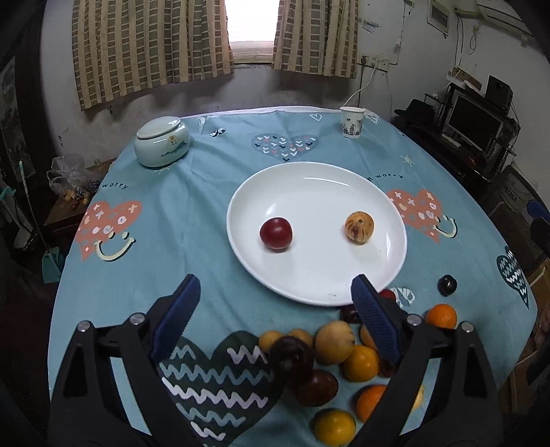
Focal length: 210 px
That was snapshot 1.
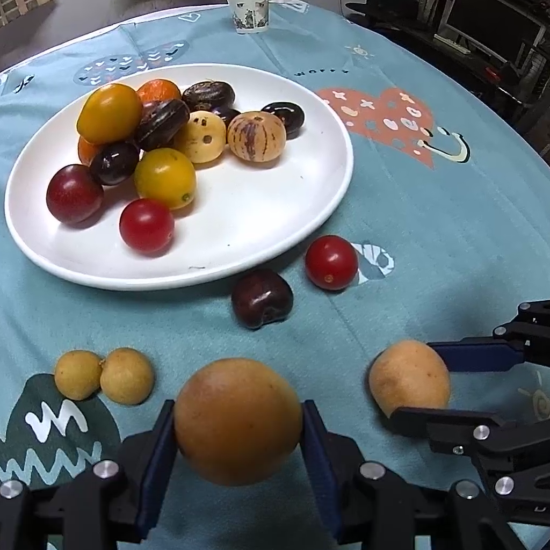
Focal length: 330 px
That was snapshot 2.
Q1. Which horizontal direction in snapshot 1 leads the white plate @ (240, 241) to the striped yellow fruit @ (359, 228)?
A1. right

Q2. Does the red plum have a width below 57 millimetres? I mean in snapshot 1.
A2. yes

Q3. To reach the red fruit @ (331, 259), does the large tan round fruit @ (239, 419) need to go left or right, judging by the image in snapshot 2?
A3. right

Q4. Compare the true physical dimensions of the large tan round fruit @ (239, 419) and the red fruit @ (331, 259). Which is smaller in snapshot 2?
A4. the red fruit

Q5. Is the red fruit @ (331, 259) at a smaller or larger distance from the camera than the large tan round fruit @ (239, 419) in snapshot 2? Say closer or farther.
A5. farther

